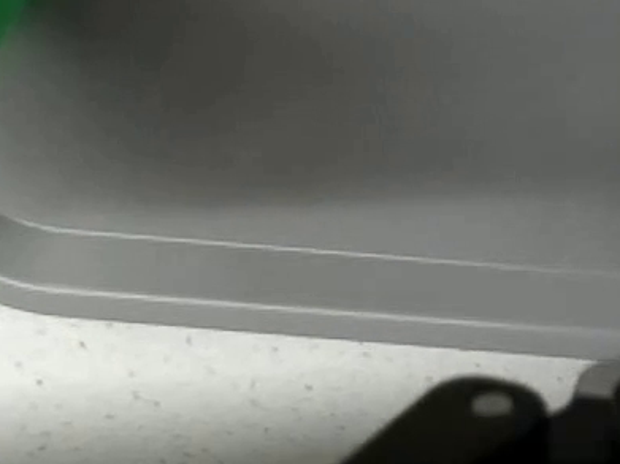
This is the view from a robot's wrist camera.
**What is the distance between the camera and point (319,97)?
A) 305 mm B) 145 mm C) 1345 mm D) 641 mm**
A) 305 mm

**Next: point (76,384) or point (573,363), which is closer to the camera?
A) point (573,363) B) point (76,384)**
A) point (573,363)

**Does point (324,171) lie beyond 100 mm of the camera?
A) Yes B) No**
A) Yes

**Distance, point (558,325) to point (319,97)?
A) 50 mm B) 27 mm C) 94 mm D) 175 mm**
C) 94 mm

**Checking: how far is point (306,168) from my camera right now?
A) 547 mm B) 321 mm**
B) 321 mm

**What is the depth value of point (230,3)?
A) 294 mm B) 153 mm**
A) 294 mm

